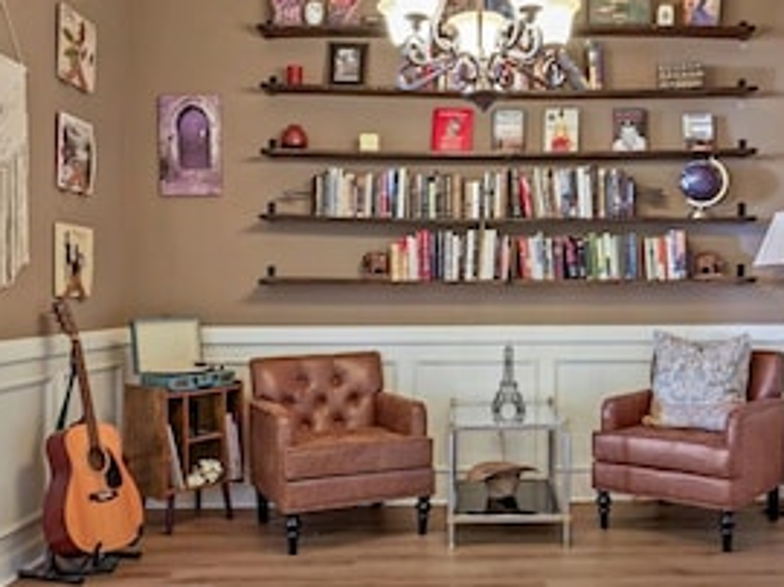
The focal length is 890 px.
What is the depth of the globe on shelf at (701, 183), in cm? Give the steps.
Edge pixels: (703, 158), (703, 215)
Physical size ≈ 30.3 cm
Size in the image = 215 − 158 = 57 px
Distance = focal length × physical size / size in the image = 890 × 30.3 / 57 = 473.1 cm
